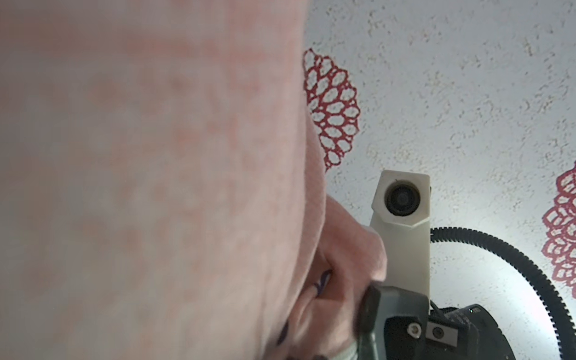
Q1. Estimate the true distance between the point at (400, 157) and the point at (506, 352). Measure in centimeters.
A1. 29.1 centimeters

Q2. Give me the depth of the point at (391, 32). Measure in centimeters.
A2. 40.2 centimeters

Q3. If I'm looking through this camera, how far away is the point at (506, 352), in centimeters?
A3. 20.2 centimeters

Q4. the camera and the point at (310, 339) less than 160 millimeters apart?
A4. Yes

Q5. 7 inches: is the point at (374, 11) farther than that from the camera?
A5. Yes

